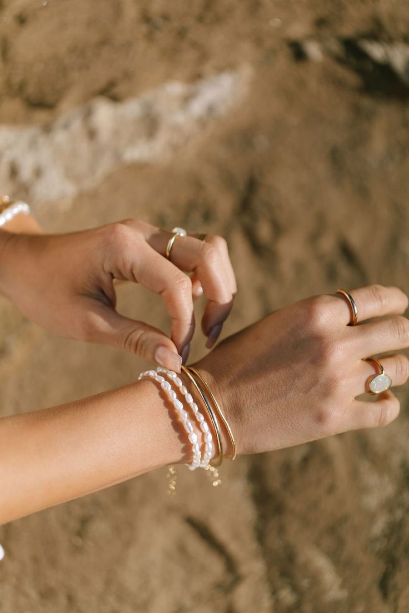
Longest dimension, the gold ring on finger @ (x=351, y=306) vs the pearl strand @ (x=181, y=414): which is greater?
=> the pearl strand
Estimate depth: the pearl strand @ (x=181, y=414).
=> 477 mm
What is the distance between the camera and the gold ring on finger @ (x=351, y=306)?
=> 497 mm
